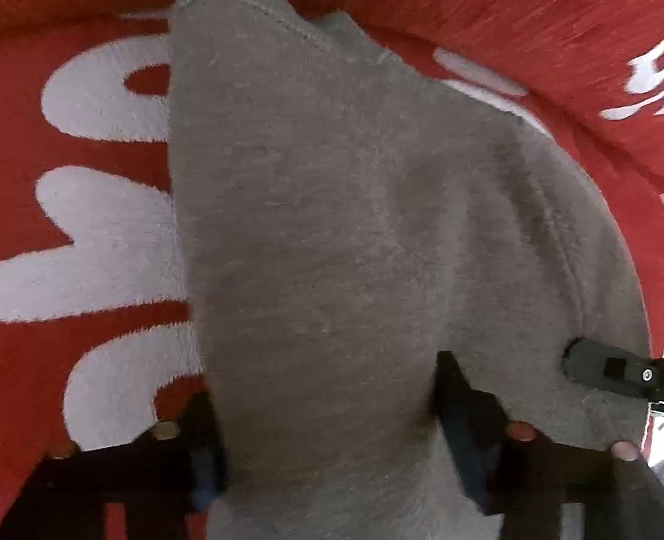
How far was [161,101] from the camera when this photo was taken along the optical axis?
0.152 metres

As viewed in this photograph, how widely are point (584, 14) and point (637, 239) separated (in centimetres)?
30.1

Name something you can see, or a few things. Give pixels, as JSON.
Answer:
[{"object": "small grey knit garment", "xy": [371, 242]}]

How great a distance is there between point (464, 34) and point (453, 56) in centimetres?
5.7

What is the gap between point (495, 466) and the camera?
3.03 inches

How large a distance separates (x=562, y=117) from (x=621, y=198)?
0.411 feet

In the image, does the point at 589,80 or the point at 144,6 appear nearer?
the point at 144,6

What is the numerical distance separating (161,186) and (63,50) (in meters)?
0.104

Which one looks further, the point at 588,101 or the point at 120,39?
the point at 588,101

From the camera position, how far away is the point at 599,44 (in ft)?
0.503

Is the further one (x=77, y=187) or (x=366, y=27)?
(x=366, y=27)

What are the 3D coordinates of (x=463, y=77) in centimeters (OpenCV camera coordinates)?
(9.5, -13.9, 23.4)

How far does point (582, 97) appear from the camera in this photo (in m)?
0.227

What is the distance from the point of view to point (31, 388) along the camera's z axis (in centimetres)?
11.4

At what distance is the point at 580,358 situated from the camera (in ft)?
0.461

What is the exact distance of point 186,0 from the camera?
112 mm

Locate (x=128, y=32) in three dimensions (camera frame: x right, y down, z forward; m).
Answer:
(-0.108, -0.123, 0.146)

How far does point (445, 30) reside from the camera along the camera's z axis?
17.8 centimetres
